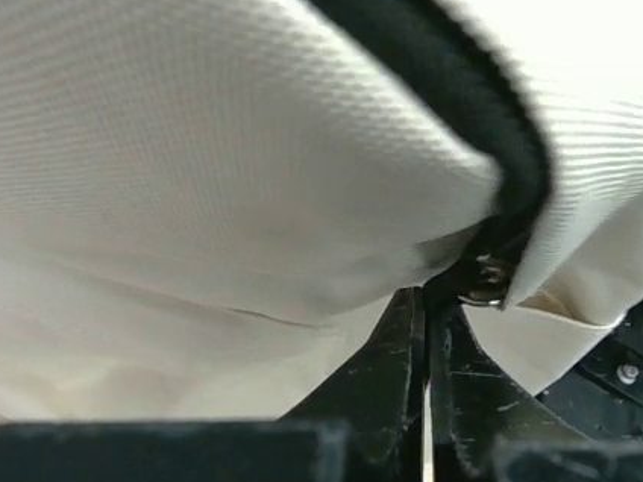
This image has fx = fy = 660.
Input: How do the surface at (341, 406) and the surface at (584, 420) compare, which is closer to the camera? Reply in plain English.
Output: the surface at (341, 406)
Input: Give the depth of the surface at (376, 340) relative to the camera. Reply in plain English.
Output: Looks like 111 millimetres.
Input: Let me know the depth of the surface at (448, 82). Reply in plain English.
Output: Maybe 69 millimetres.
Input: Length of the straight line joining the surface at (587, 431) and the surface at (341, 406)? Reply in plain English.
Output: roughly 358 millimetres
